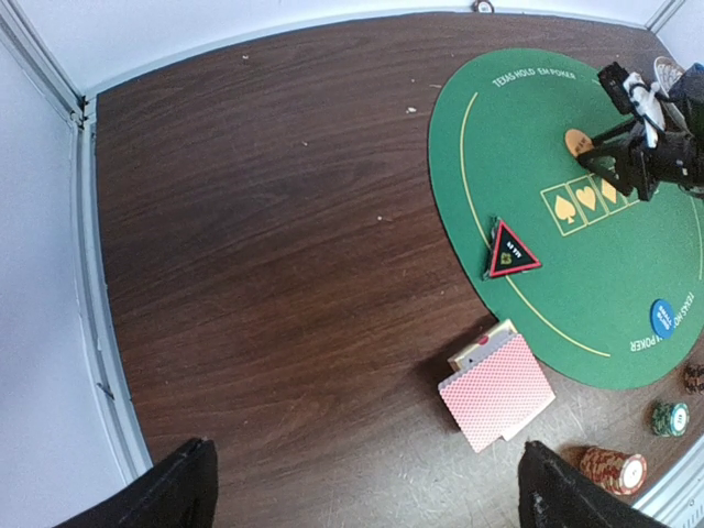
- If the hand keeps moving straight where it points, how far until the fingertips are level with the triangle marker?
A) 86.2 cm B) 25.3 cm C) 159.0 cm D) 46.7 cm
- B) 25.3 cm
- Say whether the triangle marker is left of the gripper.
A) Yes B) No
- B) No
